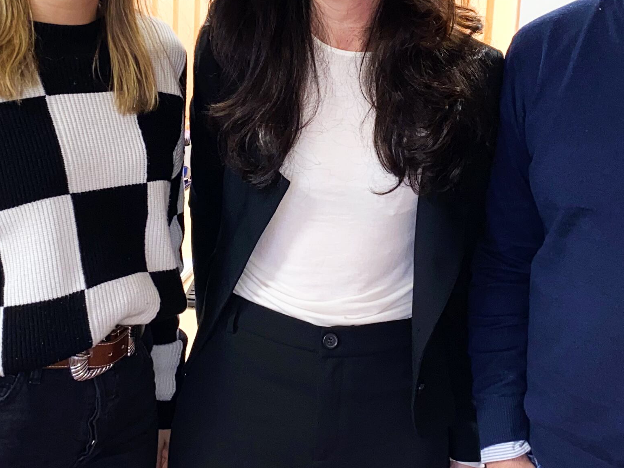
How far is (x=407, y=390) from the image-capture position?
4.50 ft

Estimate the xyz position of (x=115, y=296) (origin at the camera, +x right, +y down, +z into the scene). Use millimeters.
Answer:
(-275, 86, 1308)

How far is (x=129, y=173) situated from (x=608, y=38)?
0.70 metres

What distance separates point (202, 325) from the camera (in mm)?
1435

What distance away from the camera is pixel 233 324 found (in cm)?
141

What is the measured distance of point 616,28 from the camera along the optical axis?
1228 millimetres

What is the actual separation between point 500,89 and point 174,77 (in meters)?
0.52

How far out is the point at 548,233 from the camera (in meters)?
1.29

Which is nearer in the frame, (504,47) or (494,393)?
(494,393)

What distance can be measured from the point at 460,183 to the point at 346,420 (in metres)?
0.38

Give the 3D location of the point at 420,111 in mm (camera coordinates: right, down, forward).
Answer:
(159, -181, 1336)

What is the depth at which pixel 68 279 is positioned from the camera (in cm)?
126

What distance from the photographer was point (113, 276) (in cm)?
132

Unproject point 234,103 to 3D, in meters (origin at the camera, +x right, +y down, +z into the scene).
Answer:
(-0.12, -0.20, 1.41)

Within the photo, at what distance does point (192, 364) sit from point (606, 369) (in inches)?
24.4

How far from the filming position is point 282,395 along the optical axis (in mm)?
1350

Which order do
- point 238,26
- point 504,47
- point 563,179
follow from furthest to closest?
point 504,47 → point 238,26 → point 563,179

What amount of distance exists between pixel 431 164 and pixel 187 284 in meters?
1.14

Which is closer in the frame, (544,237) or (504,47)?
(544,237)

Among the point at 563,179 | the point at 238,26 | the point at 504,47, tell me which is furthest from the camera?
the point at 504,47

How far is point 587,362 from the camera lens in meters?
1.23

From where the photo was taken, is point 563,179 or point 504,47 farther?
point 504,47

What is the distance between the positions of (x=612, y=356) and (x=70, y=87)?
0.82m
